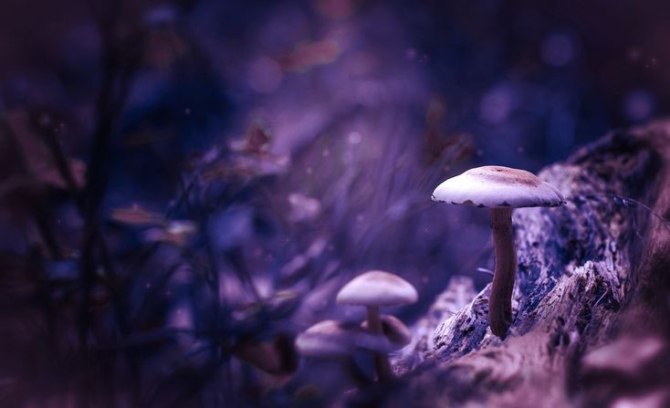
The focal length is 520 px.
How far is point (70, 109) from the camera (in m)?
0.29
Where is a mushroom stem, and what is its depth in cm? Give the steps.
Pixel: (502, 272)
Endpoints: (500, 338), (504, 208)
Size in the image = √((504 - 500)² + (338 - 208)²) = 130 px
True size ≈ 5.6 cm
Depth = focal length · true size / size in the image = 520 · 5.6 / 130 = 22.4 cm
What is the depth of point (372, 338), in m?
0.20
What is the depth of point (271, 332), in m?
0.28
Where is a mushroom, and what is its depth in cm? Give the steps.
Pixel: (501, 206)
Endpoints: (496, 166), (505, 334)
Size in the image = √((505 - 496)² + (334 - 166)²) = 168 px
True size ≈ 6.2 cm
Depth = focal length · true size / size in the image = 520 · 6.2 / 168 = 19.2 cm
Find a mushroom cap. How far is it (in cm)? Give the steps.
Pixel: (498, 189)
Endpoints: (435, 188), (560, 192)
Size in the image = √((560 - 435)² + (192 - 188)²) = 125 px
True size ≈ 4.5 cm
Depth = focal length · true size / size in the image = 520 · 4.5 / 125 = 18.7 cm
